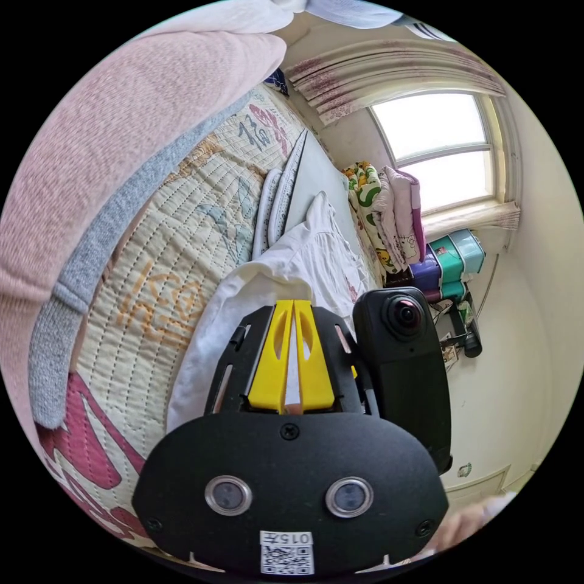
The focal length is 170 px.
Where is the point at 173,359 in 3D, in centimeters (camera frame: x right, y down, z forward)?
(-9.0, 4.6, 10.4)

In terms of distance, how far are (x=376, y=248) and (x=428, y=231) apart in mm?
974

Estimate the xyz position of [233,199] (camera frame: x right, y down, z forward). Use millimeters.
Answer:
(-75, -124, 188)

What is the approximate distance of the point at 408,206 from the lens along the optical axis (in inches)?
36.40

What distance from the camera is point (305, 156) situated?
436 mm

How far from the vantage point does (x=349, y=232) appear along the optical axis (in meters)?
0.627

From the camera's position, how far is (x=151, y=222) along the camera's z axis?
0.326ft

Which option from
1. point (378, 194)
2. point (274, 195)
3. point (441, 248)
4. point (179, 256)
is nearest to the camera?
point (179, 256)

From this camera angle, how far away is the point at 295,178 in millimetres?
317

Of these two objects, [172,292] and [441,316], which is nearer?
[172,292]

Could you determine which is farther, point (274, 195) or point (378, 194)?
point (378, 194)

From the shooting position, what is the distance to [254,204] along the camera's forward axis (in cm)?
22.0

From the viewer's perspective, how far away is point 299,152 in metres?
0.412

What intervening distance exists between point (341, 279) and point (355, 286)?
14.0 cm

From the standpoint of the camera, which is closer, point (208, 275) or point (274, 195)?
point (208, 275)

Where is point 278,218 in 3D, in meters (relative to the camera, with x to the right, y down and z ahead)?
(-0.021, -0.116, 0.234)

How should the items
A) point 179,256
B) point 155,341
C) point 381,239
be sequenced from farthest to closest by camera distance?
1. point 381,239
2. point 179,256
3. point 155,341

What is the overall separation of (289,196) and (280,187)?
2.3 centimetres

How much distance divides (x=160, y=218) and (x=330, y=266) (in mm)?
280

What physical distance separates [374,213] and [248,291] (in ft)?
3.828

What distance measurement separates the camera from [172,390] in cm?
9.6

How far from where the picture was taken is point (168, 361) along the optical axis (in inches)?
3.99

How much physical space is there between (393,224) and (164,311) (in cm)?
136.6
